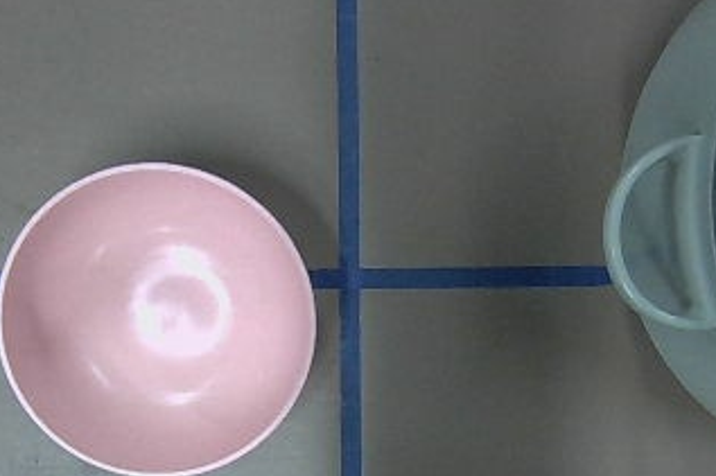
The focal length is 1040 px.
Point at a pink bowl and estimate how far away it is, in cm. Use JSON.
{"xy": [152, 303], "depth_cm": 49.1}
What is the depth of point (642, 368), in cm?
51.7
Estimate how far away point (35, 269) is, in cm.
45.8
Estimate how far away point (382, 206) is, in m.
0.500
